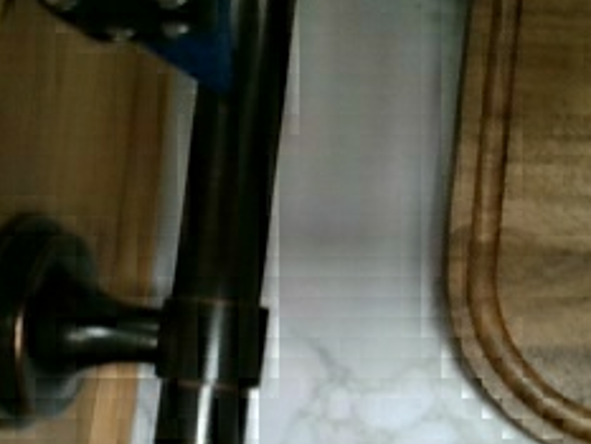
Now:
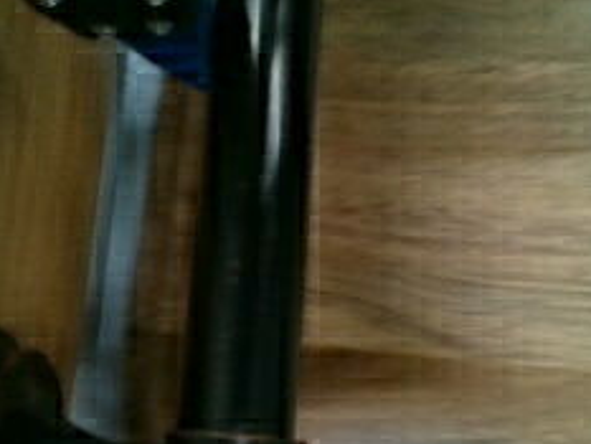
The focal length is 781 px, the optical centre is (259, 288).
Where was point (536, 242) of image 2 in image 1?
out of view
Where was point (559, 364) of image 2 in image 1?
out of view
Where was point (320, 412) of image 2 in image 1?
out of view
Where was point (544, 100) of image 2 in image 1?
out of view
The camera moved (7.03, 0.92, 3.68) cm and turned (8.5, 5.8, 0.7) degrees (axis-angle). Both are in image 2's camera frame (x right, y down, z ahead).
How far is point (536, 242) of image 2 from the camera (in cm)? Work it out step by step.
In image 1: out of view, so can't triangulate
Depth by eye: about 21.4 cm
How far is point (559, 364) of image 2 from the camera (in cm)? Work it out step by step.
In image 1: out of view, so can't triangulate
Depth by eye: about 20.7 cm
